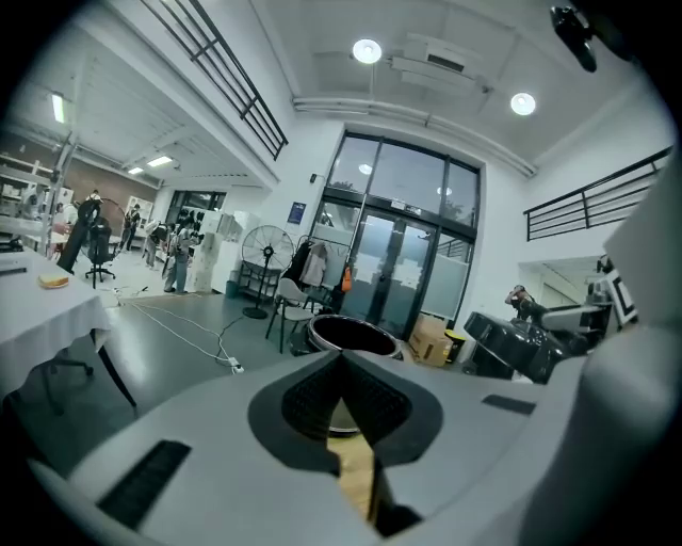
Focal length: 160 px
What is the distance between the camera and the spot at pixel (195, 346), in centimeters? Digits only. 116.1
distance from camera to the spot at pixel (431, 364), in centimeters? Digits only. 222.9
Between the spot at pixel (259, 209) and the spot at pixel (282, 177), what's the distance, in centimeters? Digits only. 87.8
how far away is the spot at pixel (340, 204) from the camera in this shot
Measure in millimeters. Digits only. 3329
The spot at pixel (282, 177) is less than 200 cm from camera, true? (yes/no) No.
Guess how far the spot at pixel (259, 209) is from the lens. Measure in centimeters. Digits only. 320.4
